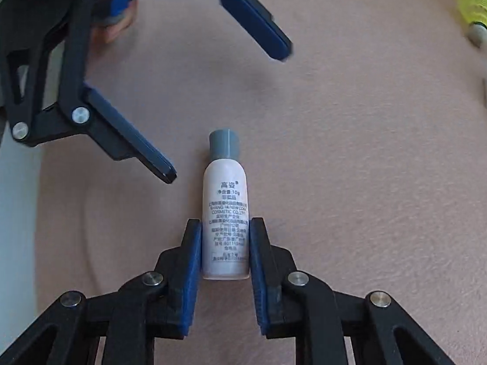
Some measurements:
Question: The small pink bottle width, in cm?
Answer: 2.0 centimeters

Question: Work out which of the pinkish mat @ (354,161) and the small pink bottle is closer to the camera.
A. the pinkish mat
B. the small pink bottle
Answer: B

